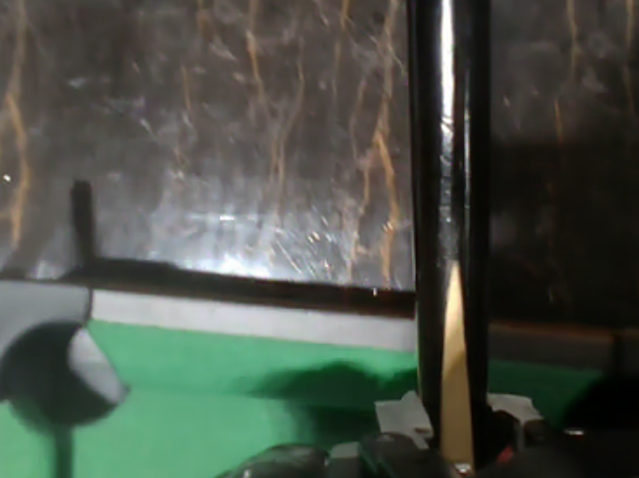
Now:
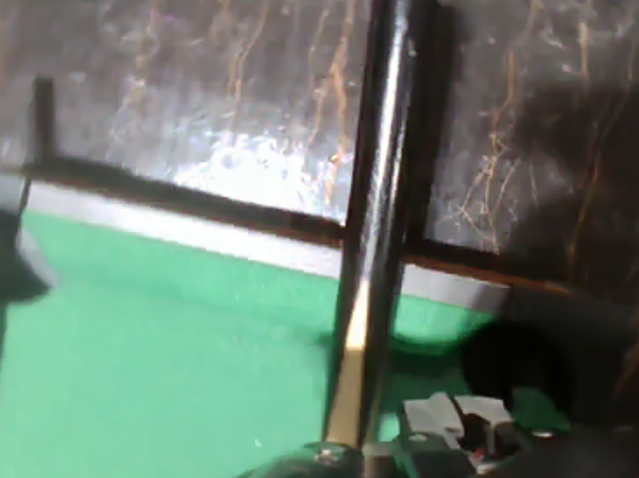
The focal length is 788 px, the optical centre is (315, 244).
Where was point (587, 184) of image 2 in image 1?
out of view
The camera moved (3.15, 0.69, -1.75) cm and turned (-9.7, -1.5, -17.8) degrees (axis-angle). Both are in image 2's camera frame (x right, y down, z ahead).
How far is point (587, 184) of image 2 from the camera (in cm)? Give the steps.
Match in image 1: out of view, so can't triangulate
Estimated depth ≈ 31.9 cm
